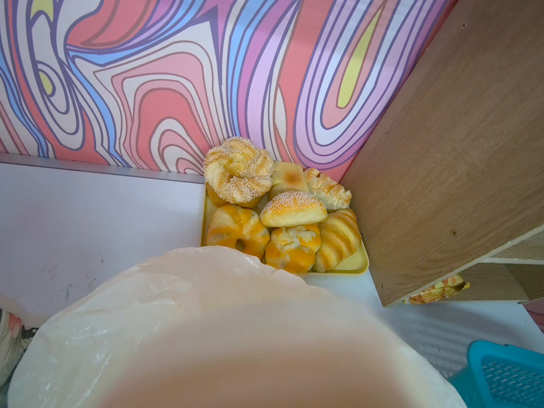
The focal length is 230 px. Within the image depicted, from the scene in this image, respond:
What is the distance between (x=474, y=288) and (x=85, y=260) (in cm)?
67.0

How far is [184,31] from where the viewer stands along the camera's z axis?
31.2 centimetres

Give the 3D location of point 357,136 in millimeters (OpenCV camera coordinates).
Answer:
(171, -130, 476)

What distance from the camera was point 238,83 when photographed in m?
0.373

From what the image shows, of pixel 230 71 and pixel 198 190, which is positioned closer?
pixel 230 71

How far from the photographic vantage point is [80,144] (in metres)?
0.406

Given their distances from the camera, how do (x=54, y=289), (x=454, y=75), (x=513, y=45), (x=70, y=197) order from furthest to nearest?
1. (x=70, y=197)
2. (x=454, y=75)
3. (x=54, y=289)
4. (x=513, y=45)

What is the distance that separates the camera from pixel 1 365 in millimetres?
196

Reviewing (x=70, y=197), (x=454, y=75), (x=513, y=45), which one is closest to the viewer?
(x=513, y=45)

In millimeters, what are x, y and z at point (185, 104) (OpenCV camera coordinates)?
(-151, -162, 384)

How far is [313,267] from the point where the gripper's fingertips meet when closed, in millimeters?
317

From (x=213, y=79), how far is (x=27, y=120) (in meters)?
0.333

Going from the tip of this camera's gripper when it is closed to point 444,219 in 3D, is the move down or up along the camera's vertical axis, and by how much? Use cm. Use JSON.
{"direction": "up", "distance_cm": 3.1}

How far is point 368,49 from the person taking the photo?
36.3cm

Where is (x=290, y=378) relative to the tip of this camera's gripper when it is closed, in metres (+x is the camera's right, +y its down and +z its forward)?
(0.019, 0.056, 0.056)

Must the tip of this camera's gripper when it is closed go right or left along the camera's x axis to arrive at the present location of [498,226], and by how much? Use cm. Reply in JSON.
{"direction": "right", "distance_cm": 24.8}

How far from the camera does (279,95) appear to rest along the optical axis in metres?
0.396

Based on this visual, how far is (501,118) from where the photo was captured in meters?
0.264

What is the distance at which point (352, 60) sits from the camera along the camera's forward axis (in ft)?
1.221

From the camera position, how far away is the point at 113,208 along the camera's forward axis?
37.5cm

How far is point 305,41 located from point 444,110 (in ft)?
0.706

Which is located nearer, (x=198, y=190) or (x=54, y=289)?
(x=54, y=289)

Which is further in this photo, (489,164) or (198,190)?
(198,190)

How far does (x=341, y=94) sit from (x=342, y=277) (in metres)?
0.303

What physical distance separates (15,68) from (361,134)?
23.20 inches

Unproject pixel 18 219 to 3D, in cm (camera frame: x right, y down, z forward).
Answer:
(-39.1, 2.2, 32.3)

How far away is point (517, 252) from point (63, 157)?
736 mm
